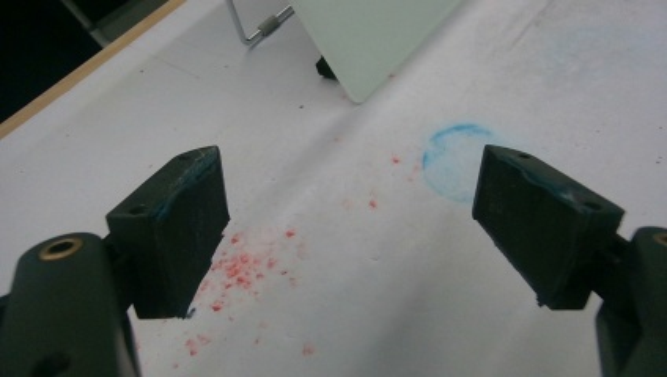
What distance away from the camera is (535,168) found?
0.089 m

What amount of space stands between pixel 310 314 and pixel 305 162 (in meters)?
0.089

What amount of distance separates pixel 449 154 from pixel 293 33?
186 mm

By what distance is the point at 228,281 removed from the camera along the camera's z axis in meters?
0.172

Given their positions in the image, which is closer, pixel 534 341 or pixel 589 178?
pixel 534 341

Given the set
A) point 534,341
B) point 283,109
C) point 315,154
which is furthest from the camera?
point 283,109

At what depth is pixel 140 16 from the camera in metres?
1.427

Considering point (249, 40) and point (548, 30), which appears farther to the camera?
point (249, 40)

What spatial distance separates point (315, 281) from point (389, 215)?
1.88 inches

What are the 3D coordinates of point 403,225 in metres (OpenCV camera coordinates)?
(0.033, 0.017, 0.163)

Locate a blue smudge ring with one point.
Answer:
[452,161]

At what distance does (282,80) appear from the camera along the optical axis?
256 millimetres

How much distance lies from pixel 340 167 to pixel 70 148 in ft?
0.813

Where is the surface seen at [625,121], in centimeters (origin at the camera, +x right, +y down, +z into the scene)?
(13.8, -3.2, 16.1)

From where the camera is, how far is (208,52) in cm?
31.3

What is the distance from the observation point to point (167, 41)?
1.153ft

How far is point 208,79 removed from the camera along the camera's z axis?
0.288 m

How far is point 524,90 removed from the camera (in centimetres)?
18.8
